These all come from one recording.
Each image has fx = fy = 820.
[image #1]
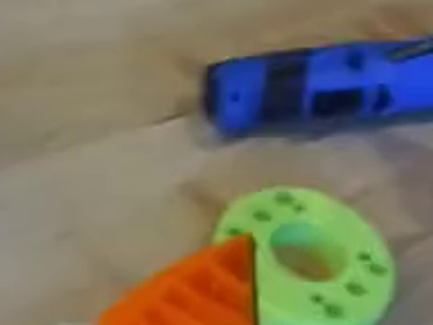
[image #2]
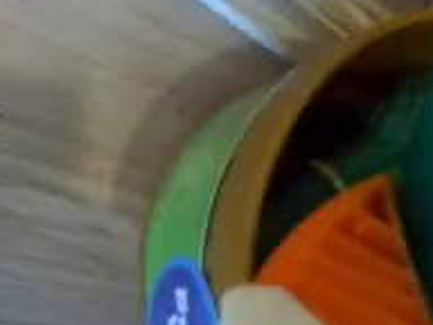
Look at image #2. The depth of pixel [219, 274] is 21cm.
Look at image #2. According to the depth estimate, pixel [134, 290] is 28cm from the camera.
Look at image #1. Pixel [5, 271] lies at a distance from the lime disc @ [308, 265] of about 14cm.
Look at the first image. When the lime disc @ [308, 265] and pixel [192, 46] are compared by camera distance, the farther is pixel [192, 46].
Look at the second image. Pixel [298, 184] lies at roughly 24cm from the camera.
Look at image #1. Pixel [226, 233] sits 40cm from the camera.
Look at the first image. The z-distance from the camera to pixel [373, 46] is 49cm.
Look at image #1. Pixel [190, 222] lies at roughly 42cm from the camera.
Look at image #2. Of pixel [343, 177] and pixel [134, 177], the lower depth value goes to pixel [343, 177].
